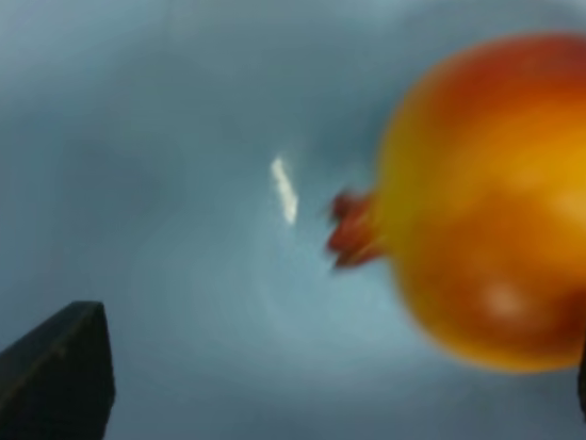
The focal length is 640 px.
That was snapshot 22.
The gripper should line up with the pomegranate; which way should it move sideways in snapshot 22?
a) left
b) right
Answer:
b) right
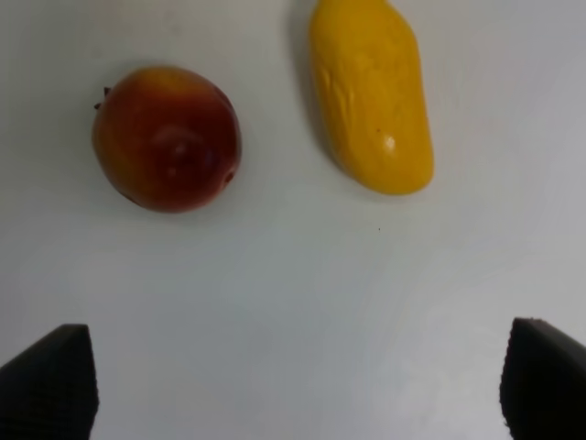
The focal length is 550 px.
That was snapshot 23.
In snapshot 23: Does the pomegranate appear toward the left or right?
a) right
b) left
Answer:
b) left
